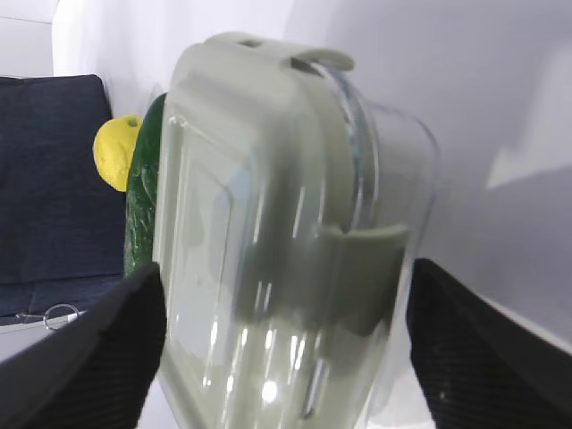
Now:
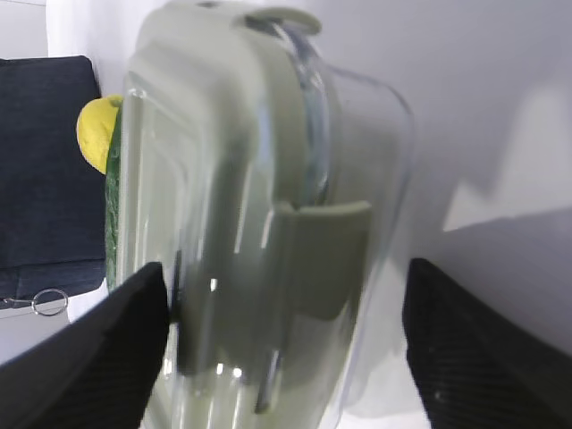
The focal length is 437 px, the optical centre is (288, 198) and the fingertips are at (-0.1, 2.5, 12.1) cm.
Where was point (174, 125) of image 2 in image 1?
[218, 152]
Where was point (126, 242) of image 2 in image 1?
[161, 260]
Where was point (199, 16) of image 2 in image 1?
[243, 55]
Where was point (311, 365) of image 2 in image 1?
[350, 375]
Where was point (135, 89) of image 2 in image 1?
[175, 118]
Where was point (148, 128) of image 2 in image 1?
[189, 153]
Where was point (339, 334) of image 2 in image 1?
[374, 346]
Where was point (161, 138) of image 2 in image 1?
[202, 163]
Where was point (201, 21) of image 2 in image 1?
[245, 60]
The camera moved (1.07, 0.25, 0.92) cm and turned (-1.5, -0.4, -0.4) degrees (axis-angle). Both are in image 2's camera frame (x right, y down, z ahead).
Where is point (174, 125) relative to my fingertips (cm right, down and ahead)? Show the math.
Match in image 1: (218, 152)
Lens distortion: small
Without the rotation = (218, 152) rotated by (1.5, 0.4, 0.4) degrees = (221, 140)
Shift in x = 221 - 174 = 47 px
Pixels from centre = 221 - 288 = -67 px
Depth = (focal length × move right - pixels from centre × move ahead) / shift = (437 × 1.07 - (-67) × 0.92) / 47 = (467.59 - (-61.64)) / 47 = 529.23 / 47 = 11.3 cm
Right of the camera = (x - centre x) × depth / focal length = (174 - 288) × 11.3 / 437 = -2.9 cm
Down from the camera = (y - centre y) × depth / focal length = (125 - 198) × 11.3 / 437 = -1.9 cm
Offset = (right, down, depth) - fingertips = (-2.9, -1.9, 11.3) - (-0.1, 2.5, 12.1) = (-2.8, -4.4, -0.8) cm
Between the fingers? no
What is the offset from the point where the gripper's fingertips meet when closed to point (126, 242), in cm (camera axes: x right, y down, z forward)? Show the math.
Match in image 1: (161, 260)
Lens distortion: small
Without the rotation = (161, 260) rotated by (1.5, 0.4, 0.4) degrees = (164, 247)
Shift in x = 164 - 126 = 38 px
Pixels from centre = 164 - 288 = -124 px
Depth = (focal length × move right - pixels from centre × move ahead) / shift = (437 × 1.07 - (-124) × 0.92) / 38 = (467.59 - (-114.08)) / 38 = 581.67 / 38 = 15.3 cm
Right of the camera = (x - centre x) × depth / focal length = (126 - 288) × 15.3 / 437 = -5.7 cm
Down from the camera = (y - centre y) × depth / focal length = (242 - 198) × 15.3 / 437 = 1.5 cm
Offset = (right, down, depth) - fingertips = (-5.7, 1.5, 15.3) - (-0.1, 2.5, 12.1) = (-5.6, -1.0, 3.2) cm
Between the fingers? no
